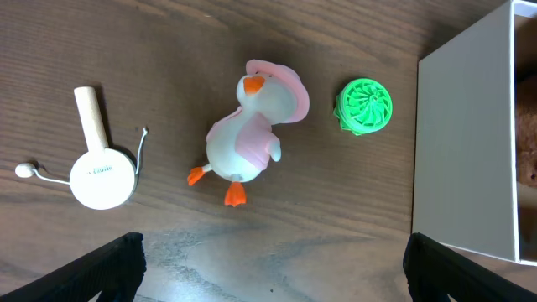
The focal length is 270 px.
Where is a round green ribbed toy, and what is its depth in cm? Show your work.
Position in the image: (362, 111)
Endpoints: (334, 113), (390, 99)
Size in pixels = sqrt((390 - 334)^2 + (113 - 99)^2) = 58 px
Actual size ≈ 5.3 cm
Depth = focal length * actual size / size in pixels = 270 * 5.3 / 58 = 24.7 cm
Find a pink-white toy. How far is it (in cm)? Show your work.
Position in the image: (243, 143)
Endpoints: (227, 179), (288, 67)
Size in pixels = sqrt((288 - 227)^2 + (179 - 67)^2) = 128 px
Actual size ≈ 10.3 cm
Depth = focal length * actual size / size in pixels = 270 * 10.3 / 128 = 21.7 cm
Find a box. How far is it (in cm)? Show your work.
Position in the image: (474, 206)
Endpoints: (474, 23), (474, 252)
Size in pixels = 252 - 23 = 229 px
Actual size ≈ 18.3 cm
Depth = focal length * actual size / size in pixels = 270 * 18.3 / 229 = 21.6 cm
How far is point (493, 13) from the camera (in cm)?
20.8
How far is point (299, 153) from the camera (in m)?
0.262
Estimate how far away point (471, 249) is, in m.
0.196
